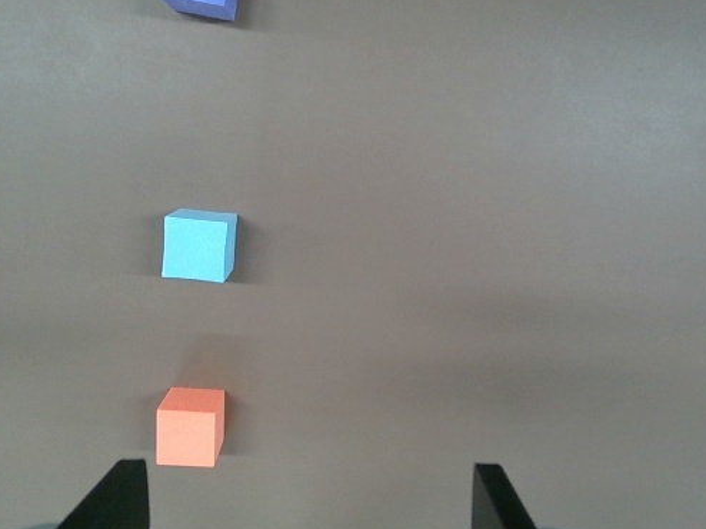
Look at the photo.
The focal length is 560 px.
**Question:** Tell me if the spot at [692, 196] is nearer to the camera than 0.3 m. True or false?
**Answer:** false

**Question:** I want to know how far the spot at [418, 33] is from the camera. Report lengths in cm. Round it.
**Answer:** ~56 cm

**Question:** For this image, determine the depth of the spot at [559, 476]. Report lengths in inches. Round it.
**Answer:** ~27 in

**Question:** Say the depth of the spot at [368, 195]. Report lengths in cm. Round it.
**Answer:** ~59 cm

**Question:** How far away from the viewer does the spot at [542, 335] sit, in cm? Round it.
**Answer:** ~63 cm

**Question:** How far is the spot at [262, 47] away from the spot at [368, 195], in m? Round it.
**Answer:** ~0.18 m

